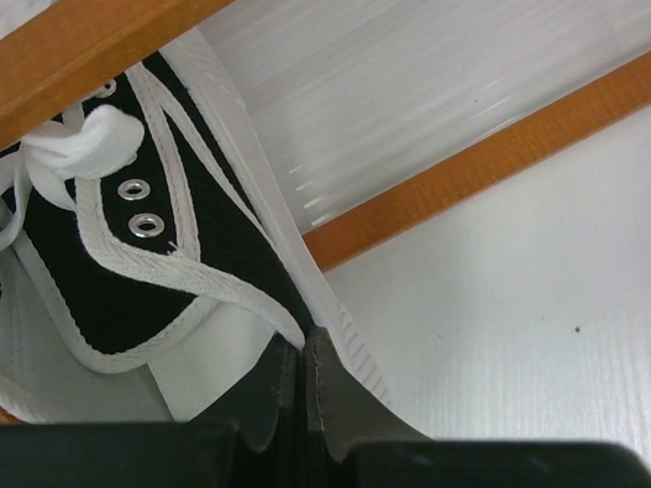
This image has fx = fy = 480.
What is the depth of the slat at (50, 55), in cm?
10.7
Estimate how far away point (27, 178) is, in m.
0.152
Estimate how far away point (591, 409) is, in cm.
21.5
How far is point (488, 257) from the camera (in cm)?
23.1
